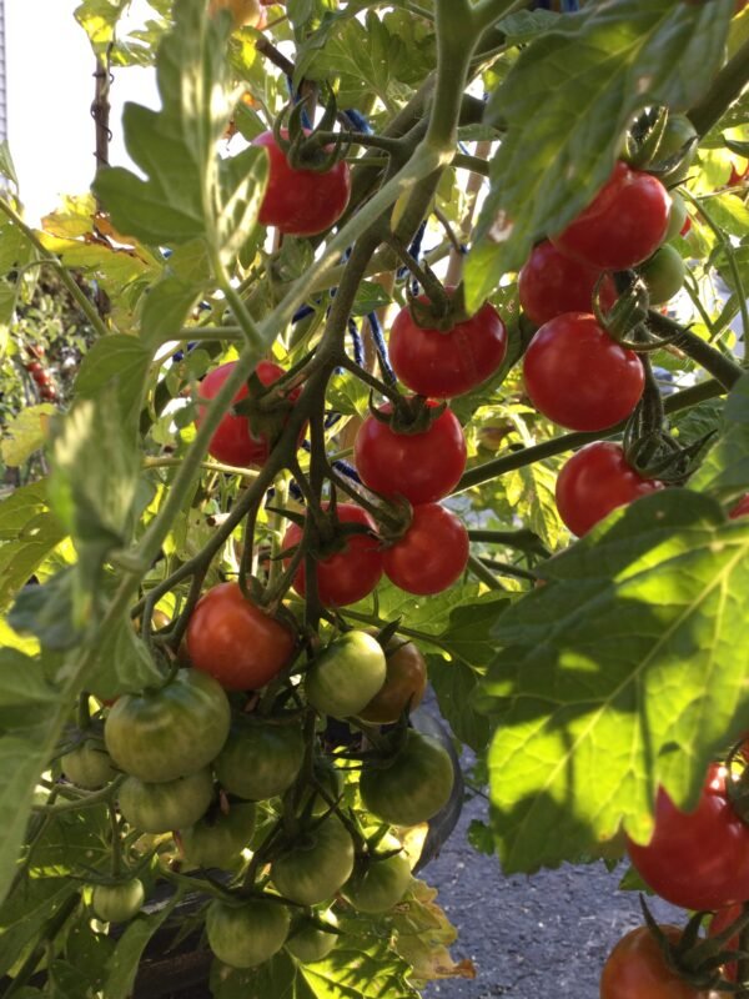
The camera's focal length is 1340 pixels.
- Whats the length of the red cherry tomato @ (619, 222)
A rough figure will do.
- Estimated 1in.
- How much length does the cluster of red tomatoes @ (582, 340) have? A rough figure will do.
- I'd say 4in.
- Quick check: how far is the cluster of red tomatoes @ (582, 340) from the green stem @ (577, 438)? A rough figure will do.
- They're about 3in apart.
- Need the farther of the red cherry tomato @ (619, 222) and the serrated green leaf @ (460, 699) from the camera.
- The farther one is the serrated green leaf.
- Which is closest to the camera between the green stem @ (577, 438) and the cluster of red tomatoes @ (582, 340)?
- The cluster of red tomatoes is closer.
